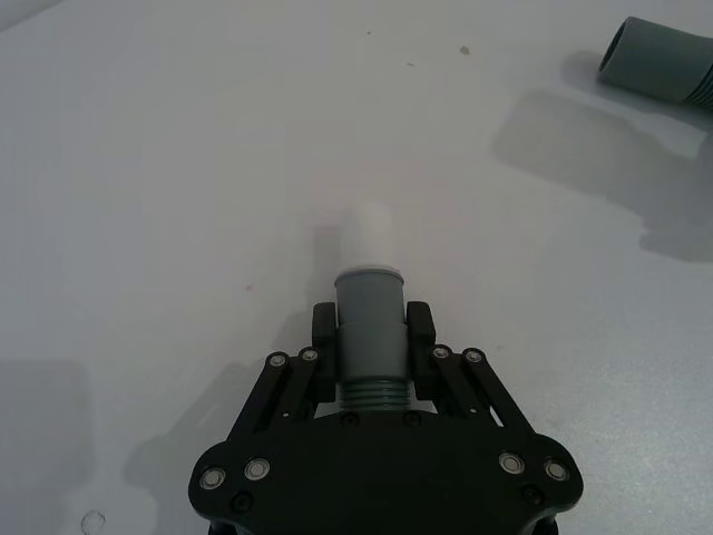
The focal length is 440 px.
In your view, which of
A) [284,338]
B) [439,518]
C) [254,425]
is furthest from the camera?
[284,338]

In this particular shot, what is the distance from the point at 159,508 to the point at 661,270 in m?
0.22

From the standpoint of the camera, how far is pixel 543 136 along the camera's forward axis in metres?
0.21

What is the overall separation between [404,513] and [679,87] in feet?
0.80

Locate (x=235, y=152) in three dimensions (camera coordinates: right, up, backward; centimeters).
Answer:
(-5.5, 5.4, -20.1)

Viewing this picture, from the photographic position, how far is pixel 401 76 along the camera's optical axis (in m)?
0.22

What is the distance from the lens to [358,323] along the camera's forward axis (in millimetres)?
154

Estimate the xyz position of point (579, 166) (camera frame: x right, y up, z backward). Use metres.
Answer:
(0.108, 0.049, -0.210)

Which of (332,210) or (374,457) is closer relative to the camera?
(374,457)

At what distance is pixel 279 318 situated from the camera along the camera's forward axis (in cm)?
18.0

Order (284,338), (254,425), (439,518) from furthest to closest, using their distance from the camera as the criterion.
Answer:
(284,338) → (254,425) → (439,518)

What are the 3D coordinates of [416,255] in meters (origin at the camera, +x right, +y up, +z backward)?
(0.025, 0.005, -0.180)

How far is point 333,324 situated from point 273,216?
6.5cm

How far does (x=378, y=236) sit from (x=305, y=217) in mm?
39

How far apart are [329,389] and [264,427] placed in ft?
0.09

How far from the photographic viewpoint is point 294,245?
191 mm

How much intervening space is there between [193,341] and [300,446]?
8.6 cm

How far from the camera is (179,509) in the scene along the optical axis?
0.488 ft

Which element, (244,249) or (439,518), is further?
(244,249)

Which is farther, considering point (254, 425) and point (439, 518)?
point (254, 425)

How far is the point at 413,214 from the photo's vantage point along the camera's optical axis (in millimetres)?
187

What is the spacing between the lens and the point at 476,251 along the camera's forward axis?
18.2cm

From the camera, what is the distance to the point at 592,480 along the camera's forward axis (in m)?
0.15
